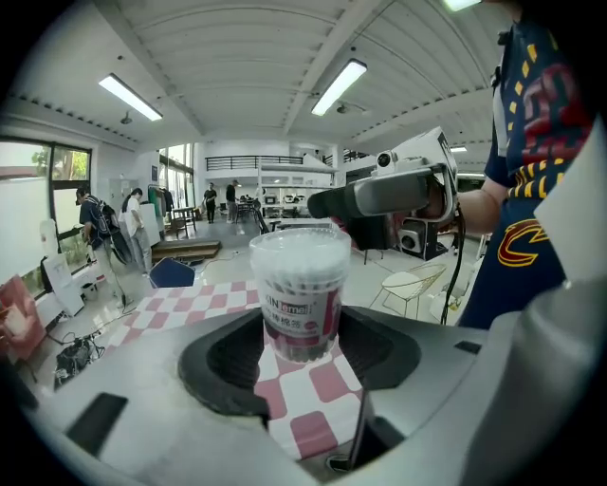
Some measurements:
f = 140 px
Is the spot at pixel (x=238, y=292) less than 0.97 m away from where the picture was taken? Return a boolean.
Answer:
True
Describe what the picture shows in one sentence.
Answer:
A fisheye view of a bright indoor space shows a gripper around a clear labelled container by a checkered surface, with a person in dark blue sportswear holding a device on the right and others in the background.
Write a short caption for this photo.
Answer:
Gripper holding a clear plastic container
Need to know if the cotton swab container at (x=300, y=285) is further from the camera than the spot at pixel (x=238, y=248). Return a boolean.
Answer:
False
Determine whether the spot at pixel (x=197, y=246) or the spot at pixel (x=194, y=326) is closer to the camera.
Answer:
spot at pixel (x=194, y=326)
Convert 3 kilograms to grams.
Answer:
3000 grams
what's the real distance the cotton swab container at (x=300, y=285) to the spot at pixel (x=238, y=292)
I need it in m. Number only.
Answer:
0.56
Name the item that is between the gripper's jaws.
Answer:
A clear plastic container with a label
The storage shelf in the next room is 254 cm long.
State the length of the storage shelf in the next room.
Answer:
254 cm
